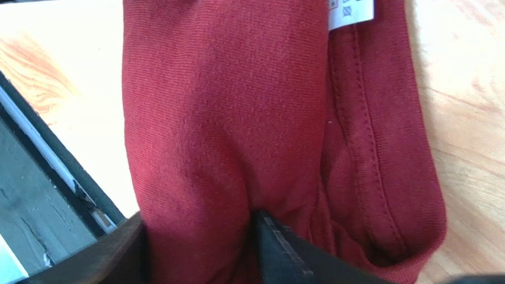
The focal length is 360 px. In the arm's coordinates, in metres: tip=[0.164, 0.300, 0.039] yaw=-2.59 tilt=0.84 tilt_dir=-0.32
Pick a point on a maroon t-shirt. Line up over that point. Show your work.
Maroon t-shirt: at (275, 127)
Going straight down, the gripper lands at: (240, 197)
Error right in the picture ≈ 0.034 m
Error up in the picture ≈ 0.040 m
Picture right, in the arm's axes = (cos(yaw), sin(yaw)) = (cos(-2.59), sin(-2.59)) = (-0.852, -0.524)
Picture up, in the arm's axes = (-sin(yaw), cos(yaw)) = (0.524, -0.852)
Move = error right × picture right + error up × picture up = 0.034 × (-0.852, -0.524) + 0.040 × (0.524, -0.852) = (-0.008, -0.052) m
Target = tip + move = (0.164, 0.300) + (-0.008, -0.052) = (0.156, 0.248) m
Distance to move = √((-0.008)² + (-0.052)²) = 0.053 m
Lined up already (within 0.02 m)? 0.053 ≥ 0.02, so no
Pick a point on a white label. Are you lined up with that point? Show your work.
White label: at (359, 4)
Going straight down, the gripper lands at: (240, 197)
Error right in the picture ≈ 0.049 m
Error up in the picture ≈ 0.078 m
Picture right, in the arm's axes = (cos(yaw), sin(yaw)) = (cos(-2.59), sin(-2.59)) = (-0.852, -0.524)
Picture up, in the arm's axes = (-sin(yaw), cos(yaw)) = (0.524, -0.852)
Move = error right × picture right + error up × picture up = 0.049 × (-0.852, -0.524) + 0.078 × (0.524, -0.852) = (-0.001, -0.092) m
Target = tip + move = (0.164, 0.300) + (-0.001, -0.092) = (0.163, 0.208) m
Distance to move = √((-0.001)² + (-0.092)²) = 0.092 m
Lined up (within 0.02 m)? 0.092 ≥ 0.02, so no
